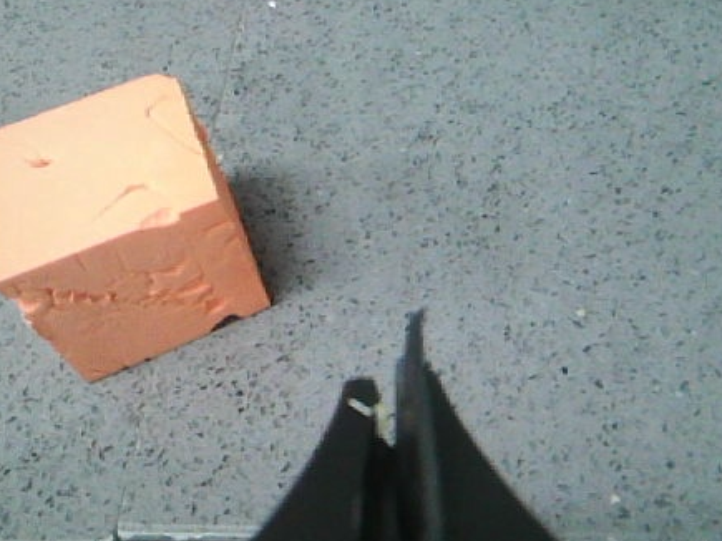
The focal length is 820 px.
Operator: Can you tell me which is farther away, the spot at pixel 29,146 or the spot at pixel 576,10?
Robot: spot at pixel 576,10
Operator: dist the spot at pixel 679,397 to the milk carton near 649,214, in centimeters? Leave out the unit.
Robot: Not found.
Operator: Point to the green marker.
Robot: No green marker in view.
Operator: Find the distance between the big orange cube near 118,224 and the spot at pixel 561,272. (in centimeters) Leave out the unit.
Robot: 13.7
